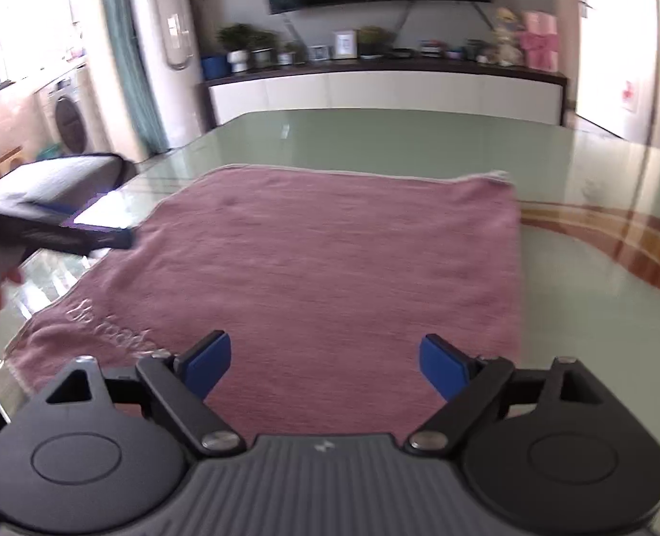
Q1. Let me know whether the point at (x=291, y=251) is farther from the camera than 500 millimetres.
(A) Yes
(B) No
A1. (B) No

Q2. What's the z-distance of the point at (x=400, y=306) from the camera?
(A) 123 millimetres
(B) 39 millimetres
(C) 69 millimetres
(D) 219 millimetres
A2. (D) 219 millimetres

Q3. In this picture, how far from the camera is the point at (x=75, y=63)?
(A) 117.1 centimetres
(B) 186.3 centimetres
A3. (B) 186.3 centimetres

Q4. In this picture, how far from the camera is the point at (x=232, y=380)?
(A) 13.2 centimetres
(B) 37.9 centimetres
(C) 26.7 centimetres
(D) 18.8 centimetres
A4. (D) 18.8 centimetres

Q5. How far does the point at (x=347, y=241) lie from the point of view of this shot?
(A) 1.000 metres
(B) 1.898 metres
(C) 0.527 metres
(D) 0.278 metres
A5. (D) 0.278 metres

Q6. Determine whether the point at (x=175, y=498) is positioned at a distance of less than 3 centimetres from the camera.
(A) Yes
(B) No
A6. (B) No

